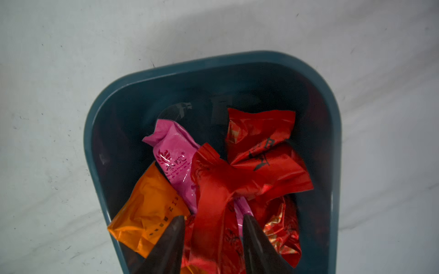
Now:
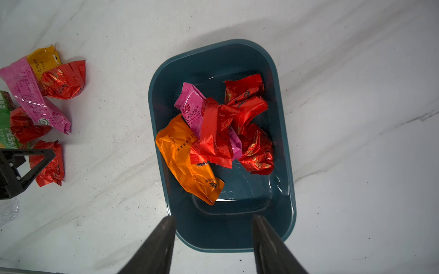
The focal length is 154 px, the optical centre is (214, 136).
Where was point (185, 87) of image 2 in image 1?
[162, 125]
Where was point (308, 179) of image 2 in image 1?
hidden
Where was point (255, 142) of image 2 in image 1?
[277, 220]
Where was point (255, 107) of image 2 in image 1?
[284, 176]
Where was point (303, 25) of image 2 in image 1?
[363, 18]
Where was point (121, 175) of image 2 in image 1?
[69, 225]
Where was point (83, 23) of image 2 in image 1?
out of view
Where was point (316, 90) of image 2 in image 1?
[361, 125]
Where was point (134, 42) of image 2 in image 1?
[58, 14]
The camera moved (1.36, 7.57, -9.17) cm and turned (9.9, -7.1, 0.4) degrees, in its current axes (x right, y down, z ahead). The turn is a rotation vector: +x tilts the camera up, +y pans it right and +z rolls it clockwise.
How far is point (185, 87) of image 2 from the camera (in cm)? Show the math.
Match in image 1: (162, 125)
Lens distortion: small
Corrected for the turn = (162, 125) rotated by (-9.9, 7.1, -0.4) degrees = (182, 152)
Disparity in y = 152 − 87 = 65 px
Pixels from centre = 152 − 136 = 16 px
Depth = (focal length × move down − pixels from centre × move ahead) / disparity = (154 × 7.57 − 16 × (-9.17)) / 65 = (1165.78 − (-146.72)) / 65 = 1312.5 / 65 = 20.2 cm
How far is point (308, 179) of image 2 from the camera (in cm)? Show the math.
Match in image 1: hidden, so can't triangulate
Depth by eye ≈ 23.2 cm
